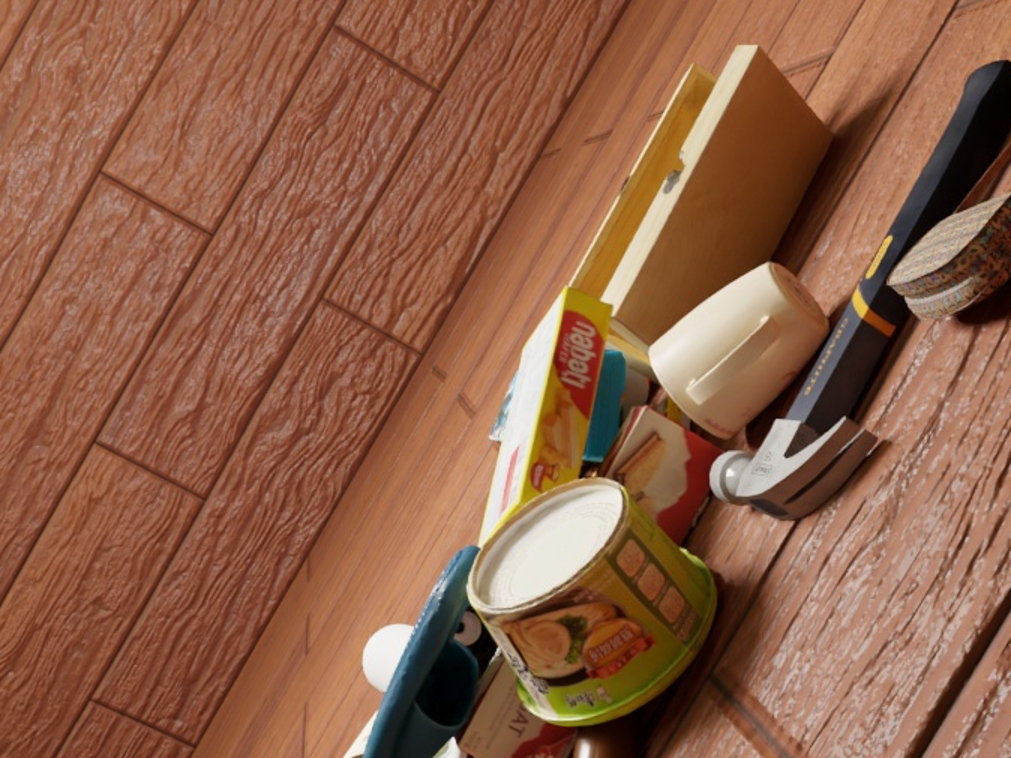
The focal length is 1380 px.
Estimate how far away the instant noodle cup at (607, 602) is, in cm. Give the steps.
Edge pixels: (502, 522), (666, 688)
Actual span ≈ 14.7 cm
Span in the image = √((666 − 502)² + (688 − 522)²) = 233 px
Depth = focal length × actual span / span in the image = 1380 × 14.7 / 233 = 87.1 cm
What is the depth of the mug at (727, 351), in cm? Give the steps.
Edge pixels: (677, 407), (807, 290)
Actual span ≈ 11.7 cm
Span in the image = √((807 − 677)² + (407 − 290)²) = 175 px
Depth = focal length × actual span / span in the image = 1380 × 11.7 / 175 = 92.3 cm
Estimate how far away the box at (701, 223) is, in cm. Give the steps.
Edge pixels: (770, 58), (613, 344)
Actual span ≈ 26.8 cm
Span in the image = √((770 − 613)² + (344 − 58)²) = 326 px
Depth = focal length × actual span / span in the image = 1380 × 26.8 / 326 = 113.4 cm
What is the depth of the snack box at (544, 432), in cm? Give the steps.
Edge pixels: (577, 290), (479, 545)
Actual span ≈ 19.8 cm
Span in the image = √((577 − 479)² + (545 − 290)²) = 273 px
Depth = focal length × actual span / span in the image = 1380 × 19.8 / 273 = 100.1 cm
